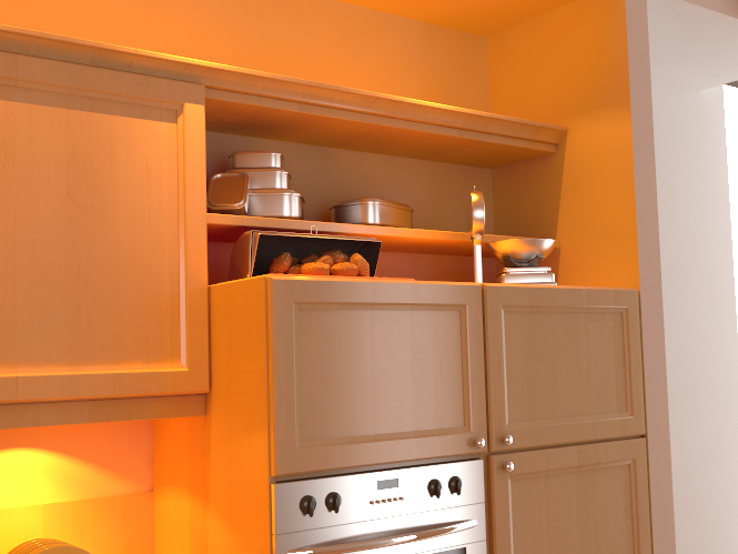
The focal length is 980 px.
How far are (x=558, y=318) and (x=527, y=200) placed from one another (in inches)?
26.5

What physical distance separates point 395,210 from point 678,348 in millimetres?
1603

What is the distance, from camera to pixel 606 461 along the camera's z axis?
261 centimetres

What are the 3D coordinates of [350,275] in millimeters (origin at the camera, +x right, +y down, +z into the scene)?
(-43, -3, 2314)

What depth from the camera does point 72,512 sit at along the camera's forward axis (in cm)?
238

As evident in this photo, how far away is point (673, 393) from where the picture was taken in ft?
12.3

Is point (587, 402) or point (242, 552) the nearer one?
point (242, 552)

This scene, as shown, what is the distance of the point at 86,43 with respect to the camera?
7.03ft

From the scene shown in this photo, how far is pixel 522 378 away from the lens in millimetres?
2473

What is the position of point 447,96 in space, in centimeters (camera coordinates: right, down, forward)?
(26, -59, 320)

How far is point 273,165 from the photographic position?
256 cm

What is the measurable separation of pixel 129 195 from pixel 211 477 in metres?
0.66

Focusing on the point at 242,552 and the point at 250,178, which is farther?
the point at 250,178

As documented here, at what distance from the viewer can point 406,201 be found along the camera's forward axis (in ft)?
10.0

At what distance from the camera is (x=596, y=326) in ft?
8.70

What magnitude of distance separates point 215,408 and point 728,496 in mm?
2513

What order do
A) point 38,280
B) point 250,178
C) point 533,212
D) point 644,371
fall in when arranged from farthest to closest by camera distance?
point 533,212, point 644,371, point 250,178, point 38,280

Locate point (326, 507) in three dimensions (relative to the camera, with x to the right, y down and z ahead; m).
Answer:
(-0.09, 0.49, 2.10)

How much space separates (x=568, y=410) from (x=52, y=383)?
1280mm

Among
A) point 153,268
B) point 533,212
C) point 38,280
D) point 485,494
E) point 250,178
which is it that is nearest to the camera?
point 38,280

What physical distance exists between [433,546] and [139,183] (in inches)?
41.5

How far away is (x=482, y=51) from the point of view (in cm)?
331

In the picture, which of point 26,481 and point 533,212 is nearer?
point 26,481
